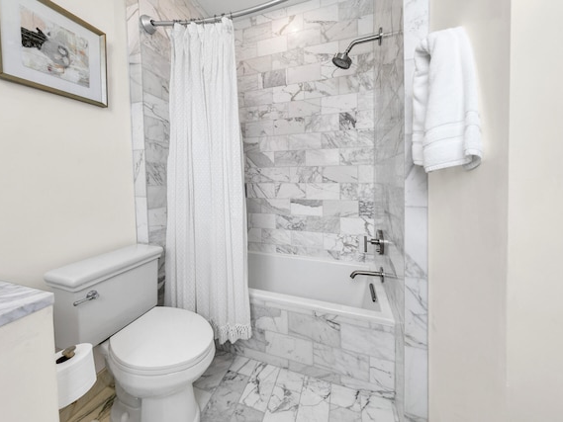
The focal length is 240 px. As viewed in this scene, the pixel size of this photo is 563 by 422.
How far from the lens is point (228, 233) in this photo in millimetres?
1402

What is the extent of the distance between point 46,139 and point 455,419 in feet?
6.58

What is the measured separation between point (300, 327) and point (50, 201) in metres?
1.46

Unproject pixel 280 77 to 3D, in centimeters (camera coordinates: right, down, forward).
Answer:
(-2, -121, 217)

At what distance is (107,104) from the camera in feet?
4.29

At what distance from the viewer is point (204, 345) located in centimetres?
104

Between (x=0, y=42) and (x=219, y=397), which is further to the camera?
(x=219, y=397)

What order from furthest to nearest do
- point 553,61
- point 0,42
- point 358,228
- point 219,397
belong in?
point 358,228 > point 219,397 > point 0,42 > point 553,61

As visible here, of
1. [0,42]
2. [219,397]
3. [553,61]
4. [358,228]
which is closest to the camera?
[553,61]

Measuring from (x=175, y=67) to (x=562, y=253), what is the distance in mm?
1818

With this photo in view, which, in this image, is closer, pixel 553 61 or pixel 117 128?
pixel 553 61

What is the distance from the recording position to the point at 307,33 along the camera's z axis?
2061mm

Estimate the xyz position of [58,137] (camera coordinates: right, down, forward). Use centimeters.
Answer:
(-108, -35, 111)

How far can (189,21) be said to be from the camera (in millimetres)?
1386

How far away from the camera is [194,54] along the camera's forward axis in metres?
1.40

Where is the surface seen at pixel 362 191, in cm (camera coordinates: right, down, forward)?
(67, -17, 203)

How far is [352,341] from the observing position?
1333 mm

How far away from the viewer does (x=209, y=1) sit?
1941 mm

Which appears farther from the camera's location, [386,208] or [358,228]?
[358,228]

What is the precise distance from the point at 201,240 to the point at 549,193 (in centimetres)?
143

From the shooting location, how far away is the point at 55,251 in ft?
3.61

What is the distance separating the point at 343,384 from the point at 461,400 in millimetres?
734

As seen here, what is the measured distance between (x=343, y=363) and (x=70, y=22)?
227cm
